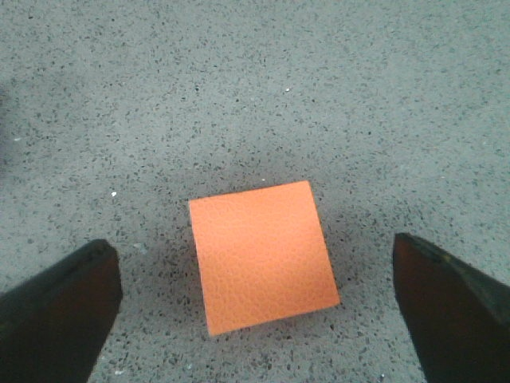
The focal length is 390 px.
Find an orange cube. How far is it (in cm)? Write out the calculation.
Pixel: (264, 265)
Endpoints: (244, 191), (275, 319)
Apparent size = √((275 − 244)² + (319 − 191)²) = 132 px
Actual size ≈ 5.9 cm
Distance = focal length × actual size / apparent size = 390 × 5.9 / 132 = 17.4 cm
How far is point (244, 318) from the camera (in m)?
0.169
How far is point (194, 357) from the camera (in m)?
0.218
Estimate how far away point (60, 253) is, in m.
0.229
